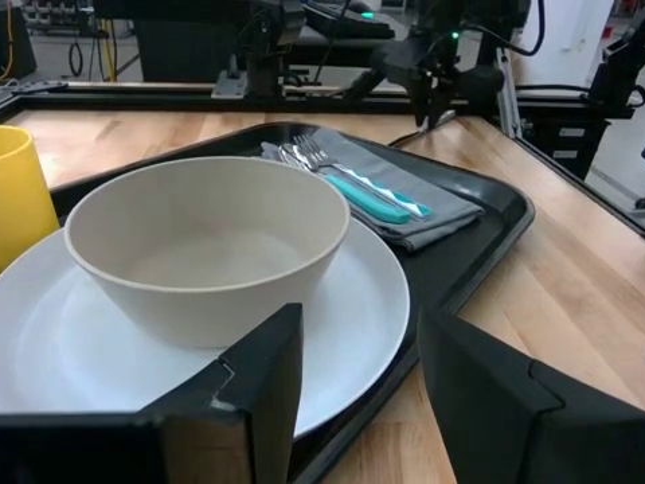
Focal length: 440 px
Query: The spot at x=126, y=217 closer than 10 centimeters to the lens? True or false?
Result: False.
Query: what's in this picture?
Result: a beige bowl on a white plate, sitting on a black tray with a grey napkin and some teal-handled cutlery.
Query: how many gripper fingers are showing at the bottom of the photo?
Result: two
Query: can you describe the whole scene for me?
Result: a black tray on a wooden table holds a white plate with a beige bowl on it, plus teal-handled cutlery on a folded grey napkin. part of a yellow cup shows at the left, and dark gripper fingers reach in from the bottom. behind the table there's black equipment and cables in what looks like a workshop or lab.
Query: What distance is the plate at x=50, y=390 from the camera at? Roughly is fine.
Result: 22 centimeters.
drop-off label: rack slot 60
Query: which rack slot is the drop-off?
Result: slot 60
Query: How distant is the plate at x=50, y=390 from the spot at x=126, y=217? Roughly is fine.
Result: 12 centimeters.
Query: Report the depth value at the spot at x=81, y=57. Roughly is fine.
Result: 345 centimeters.
